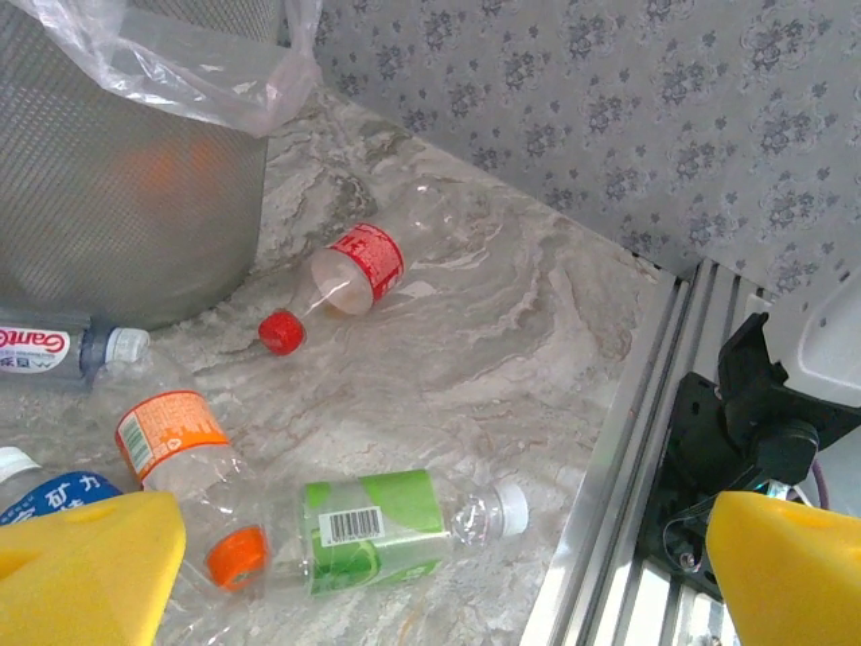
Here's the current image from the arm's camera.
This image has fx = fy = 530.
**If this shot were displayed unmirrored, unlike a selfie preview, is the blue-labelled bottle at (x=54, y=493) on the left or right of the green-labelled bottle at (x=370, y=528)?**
left

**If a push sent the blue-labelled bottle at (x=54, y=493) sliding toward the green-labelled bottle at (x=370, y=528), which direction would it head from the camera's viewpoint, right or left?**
right

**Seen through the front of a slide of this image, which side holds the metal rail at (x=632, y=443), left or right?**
right

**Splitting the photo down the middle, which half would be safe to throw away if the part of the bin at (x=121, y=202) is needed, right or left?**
right

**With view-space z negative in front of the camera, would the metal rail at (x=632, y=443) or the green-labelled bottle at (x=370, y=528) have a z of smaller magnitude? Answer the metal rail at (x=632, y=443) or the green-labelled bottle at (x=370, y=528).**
the green-labelled bottle

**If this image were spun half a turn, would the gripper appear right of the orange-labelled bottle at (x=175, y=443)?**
no

